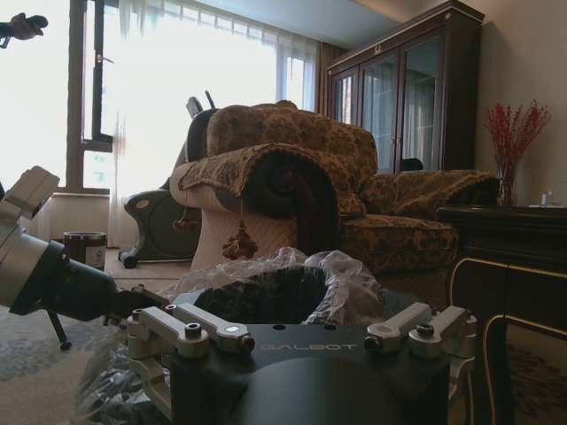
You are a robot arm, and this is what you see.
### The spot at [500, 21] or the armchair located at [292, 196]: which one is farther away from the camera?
The spot at [500, 21]

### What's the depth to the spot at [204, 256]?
155.5 cm

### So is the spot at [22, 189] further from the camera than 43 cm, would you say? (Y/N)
N

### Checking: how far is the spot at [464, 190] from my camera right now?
136.4 cm

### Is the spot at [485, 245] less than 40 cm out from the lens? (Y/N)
N

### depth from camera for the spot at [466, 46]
269.1 cm

